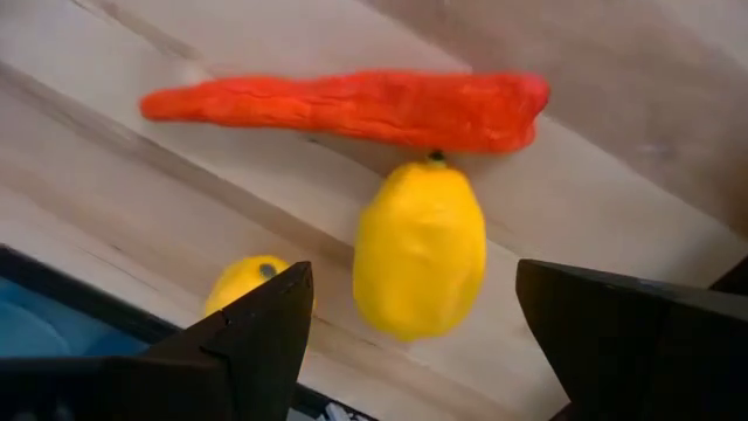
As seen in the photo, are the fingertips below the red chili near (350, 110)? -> yes
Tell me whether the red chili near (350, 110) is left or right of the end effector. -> left
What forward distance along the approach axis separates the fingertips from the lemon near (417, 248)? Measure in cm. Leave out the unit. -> 1.6
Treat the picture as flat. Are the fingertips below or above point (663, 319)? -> above
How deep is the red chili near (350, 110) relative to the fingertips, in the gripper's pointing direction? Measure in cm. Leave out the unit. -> 3.3
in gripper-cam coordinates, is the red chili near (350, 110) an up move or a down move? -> up
